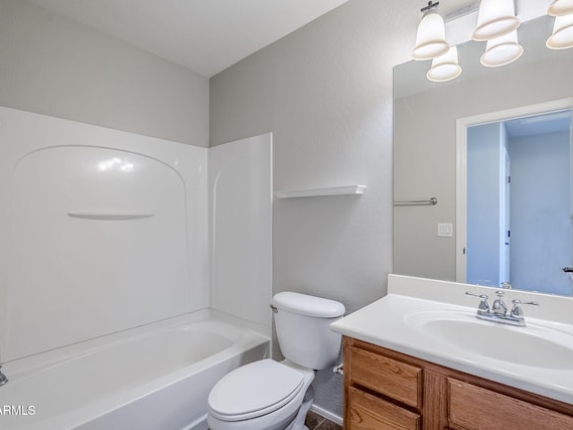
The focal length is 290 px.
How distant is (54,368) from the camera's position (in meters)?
1.65

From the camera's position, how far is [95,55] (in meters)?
1.91

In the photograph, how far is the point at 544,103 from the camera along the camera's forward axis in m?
1.14

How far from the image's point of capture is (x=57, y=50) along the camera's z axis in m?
1.76

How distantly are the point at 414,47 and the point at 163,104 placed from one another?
5.93 ft

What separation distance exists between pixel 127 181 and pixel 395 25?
193 centimetres

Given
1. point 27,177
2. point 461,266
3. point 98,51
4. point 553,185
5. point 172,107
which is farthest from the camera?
point 172,107

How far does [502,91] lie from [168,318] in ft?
8.16

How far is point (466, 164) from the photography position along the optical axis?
1346 mm

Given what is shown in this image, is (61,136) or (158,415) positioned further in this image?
(61,136)

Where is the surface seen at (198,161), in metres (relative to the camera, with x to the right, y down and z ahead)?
(-0.75, -0.46, 2.47)

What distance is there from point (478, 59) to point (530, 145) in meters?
0.44

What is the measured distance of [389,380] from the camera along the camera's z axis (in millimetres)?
1000

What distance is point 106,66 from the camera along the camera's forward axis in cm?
197

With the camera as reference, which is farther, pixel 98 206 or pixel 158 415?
pixel 98 206

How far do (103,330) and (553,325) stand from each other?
2388 mm

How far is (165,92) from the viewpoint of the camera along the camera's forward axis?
2286 millimetres

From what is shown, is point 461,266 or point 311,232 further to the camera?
point 311,232

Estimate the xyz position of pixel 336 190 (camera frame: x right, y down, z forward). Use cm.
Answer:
(28, -14, 163)

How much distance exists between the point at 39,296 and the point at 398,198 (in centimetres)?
209

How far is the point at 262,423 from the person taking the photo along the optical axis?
1224mm

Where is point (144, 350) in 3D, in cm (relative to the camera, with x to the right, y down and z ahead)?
(-101, 96, 205)

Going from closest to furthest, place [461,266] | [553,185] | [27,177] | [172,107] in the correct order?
[553,185] → [461,266] → [27,177] → [172,107]
